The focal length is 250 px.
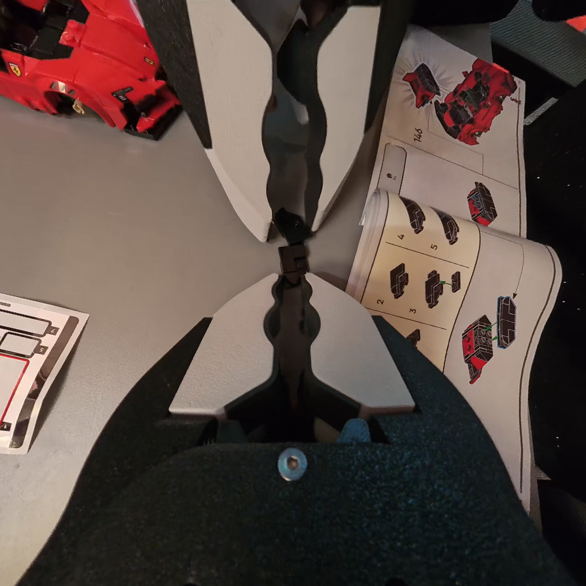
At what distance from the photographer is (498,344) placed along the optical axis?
0.15m

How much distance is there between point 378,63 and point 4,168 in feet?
0.63

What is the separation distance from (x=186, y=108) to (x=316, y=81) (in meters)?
0.05

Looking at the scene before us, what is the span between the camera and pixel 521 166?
0.20 m

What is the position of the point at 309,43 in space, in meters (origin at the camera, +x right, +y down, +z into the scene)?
(0.006, -0.097, 0.096)

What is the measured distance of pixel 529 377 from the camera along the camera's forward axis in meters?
0.17

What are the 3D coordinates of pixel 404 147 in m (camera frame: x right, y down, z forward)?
(0.081, -0.106, 0.179)

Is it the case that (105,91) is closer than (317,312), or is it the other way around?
(317,312)

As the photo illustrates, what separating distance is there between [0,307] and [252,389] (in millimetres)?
141

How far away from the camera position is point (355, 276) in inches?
5.76

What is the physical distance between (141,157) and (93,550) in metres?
0.17

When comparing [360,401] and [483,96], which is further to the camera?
[483,96]

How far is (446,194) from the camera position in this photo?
0.582 ft

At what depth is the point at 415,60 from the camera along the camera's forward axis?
0.20 metres

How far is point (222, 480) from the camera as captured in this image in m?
0.05

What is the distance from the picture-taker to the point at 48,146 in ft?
0.45

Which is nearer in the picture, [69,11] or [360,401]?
[360,401]
